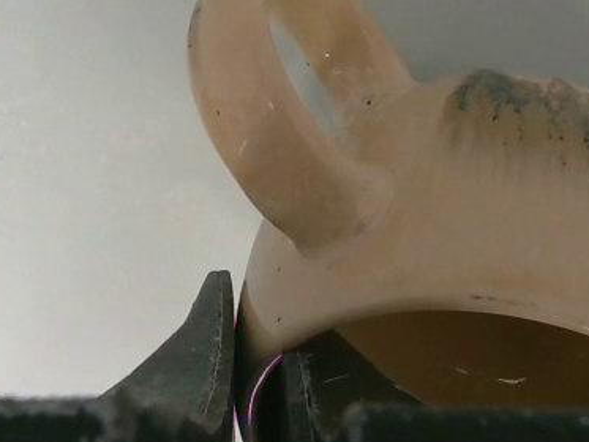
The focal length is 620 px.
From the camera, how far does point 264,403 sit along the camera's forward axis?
109 millimetres

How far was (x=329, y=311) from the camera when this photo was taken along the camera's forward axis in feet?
0.320

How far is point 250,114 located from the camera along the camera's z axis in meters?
0.085

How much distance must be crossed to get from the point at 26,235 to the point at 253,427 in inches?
4.42

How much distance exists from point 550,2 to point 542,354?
0.083 meters

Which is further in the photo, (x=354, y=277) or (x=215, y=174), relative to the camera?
(x=215, y=174)

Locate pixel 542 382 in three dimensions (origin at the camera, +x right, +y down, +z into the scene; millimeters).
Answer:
(60, 39, 151)

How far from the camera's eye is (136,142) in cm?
16.6

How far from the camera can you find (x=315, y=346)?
97mm

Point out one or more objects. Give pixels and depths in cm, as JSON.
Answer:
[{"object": "beige mug", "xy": [512, 245], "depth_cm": 9.0}]

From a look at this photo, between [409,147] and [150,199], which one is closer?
[409,147]

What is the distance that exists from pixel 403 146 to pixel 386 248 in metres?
0.020

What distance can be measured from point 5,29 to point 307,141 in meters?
0.095

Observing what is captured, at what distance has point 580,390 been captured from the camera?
0.475 ft

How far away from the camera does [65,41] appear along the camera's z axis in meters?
0.146

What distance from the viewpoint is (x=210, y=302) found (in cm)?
12.2

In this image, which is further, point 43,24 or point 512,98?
point 43,24

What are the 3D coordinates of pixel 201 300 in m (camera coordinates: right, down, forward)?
(-0.018, 0.016, 0.122)
